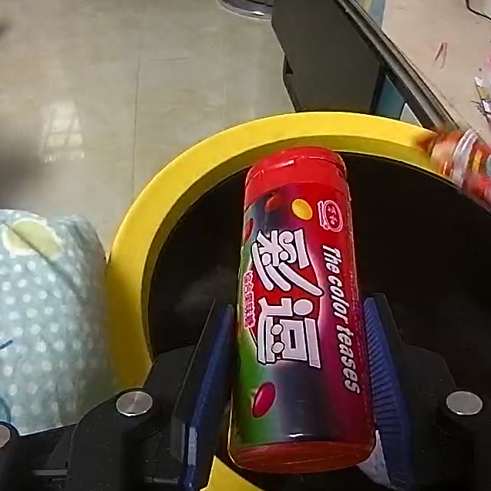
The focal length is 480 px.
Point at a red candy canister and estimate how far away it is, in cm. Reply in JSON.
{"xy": [300, 412], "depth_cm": 8.9}
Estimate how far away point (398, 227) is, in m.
0.345
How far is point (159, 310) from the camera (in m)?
0.227
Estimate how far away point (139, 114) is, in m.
1.122
